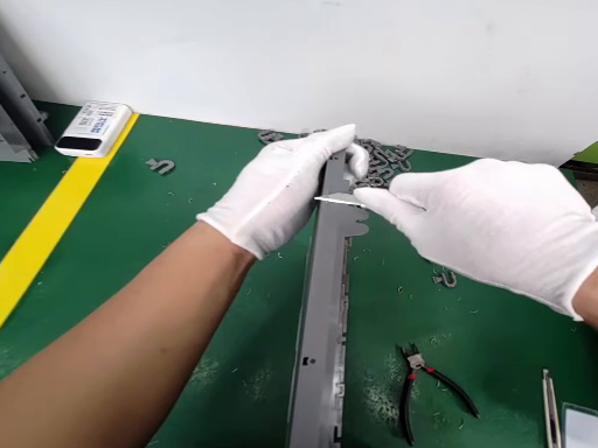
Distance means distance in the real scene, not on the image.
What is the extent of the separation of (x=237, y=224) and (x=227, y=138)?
553 millimetres

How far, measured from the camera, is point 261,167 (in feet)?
0.901

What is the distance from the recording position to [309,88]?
2.194ft

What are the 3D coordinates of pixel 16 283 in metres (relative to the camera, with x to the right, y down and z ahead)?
(-0.374, 0.103, 0.646)

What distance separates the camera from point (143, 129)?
755 millimetres

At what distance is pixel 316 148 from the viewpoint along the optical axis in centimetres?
26.6

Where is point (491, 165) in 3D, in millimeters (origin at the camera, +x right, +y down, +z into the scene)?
(104, -42, 184)

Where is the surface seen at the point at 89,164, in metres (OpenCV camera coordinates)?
(-0.336, -0.136, 0.721)

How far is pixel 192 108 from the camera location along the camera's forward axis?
2.453 feet

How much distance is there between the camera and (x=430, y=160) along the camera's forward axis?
79.3 centimetres

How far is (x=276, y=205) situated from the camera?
26.3cm

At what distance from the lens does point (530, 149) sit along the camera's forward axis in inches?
26.98

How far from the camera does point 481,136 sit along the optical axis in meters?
0.684
